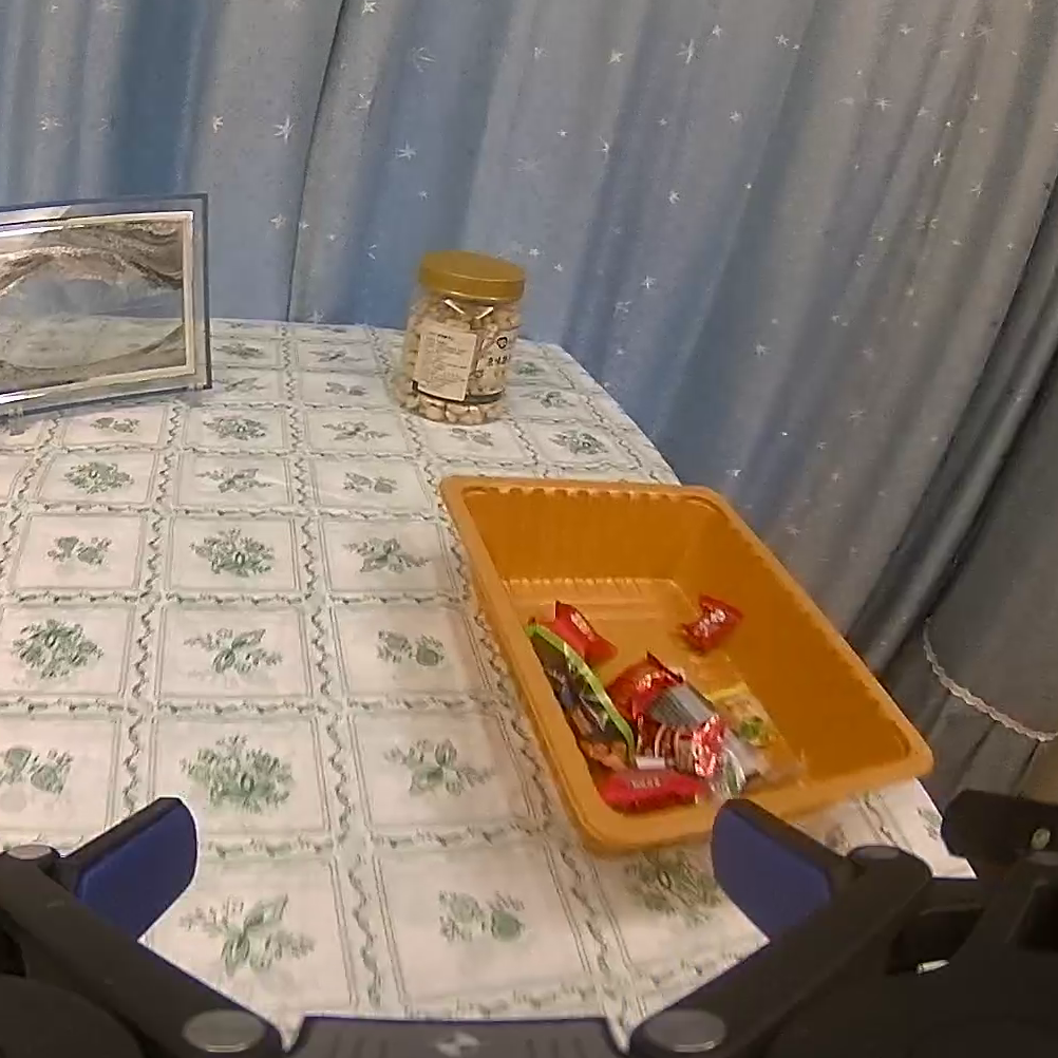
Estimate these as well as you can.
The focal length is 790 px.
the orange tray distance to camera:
545mm.
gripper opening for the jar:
96mm.
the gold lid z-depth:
628mm.
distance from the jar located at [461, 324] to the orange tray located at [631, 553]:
256mm.
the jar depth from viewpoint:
644mm.
